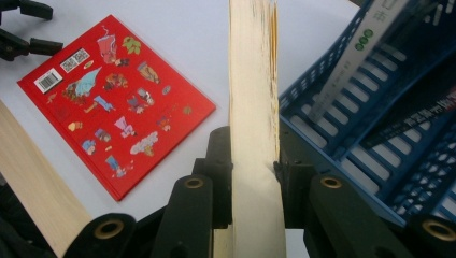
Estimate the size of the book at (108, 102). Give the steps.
Physical size ≈ 17.5 cm
Endpoints: (68, 142), (158, 55)
Size in pixels = √((158 - 68)² + (142 - 55)²) = 125 px
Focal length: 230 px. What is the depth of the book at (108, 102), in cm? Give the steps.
Distance = focal length × physical size / size in pixels = 230 × 17.5 / 125 = 32.2 cm
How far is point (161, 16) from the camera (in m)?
0.388
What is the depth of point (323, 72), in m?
0.328
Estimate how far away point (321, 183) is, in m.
0.071
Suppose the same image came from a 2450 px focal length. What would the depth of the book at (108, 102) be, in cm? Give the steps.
Distance = focal length × physical size / size in pixels = 2450 × 17.5 / 125 = 343.0 cm
